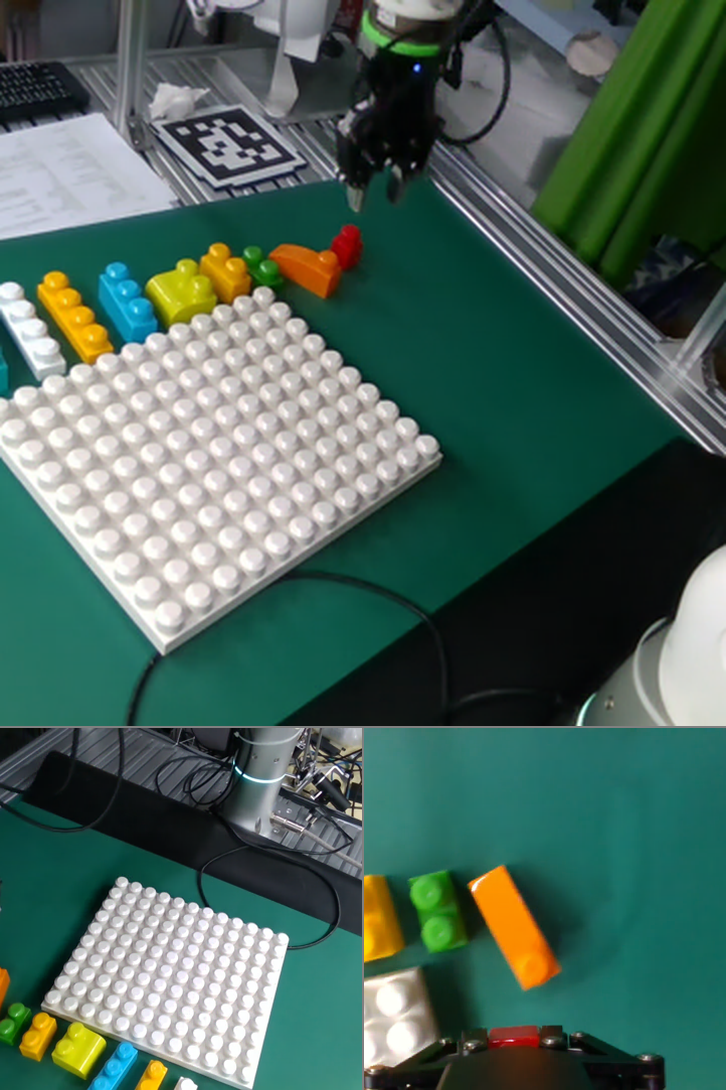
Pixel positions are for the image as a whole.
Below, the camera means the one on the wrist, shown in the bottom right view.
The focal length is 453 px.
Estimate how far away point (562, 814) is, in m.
0.378
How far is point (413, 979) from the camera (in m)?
0.364
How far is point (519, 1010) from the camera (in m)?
0.392
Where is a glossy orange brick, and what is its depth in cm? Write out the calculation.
Location: (514, 925)
Edges: (484, 874), (544, 982)
Apparent size = sqrt((544 - 484)**2 + (982 - 874)**2) = 124 px
Physical size ~ 9.9 cm
Distance from the camera = focal length * physical size / apparent size = 453 * 9.9 / 124 = 36.2 cm
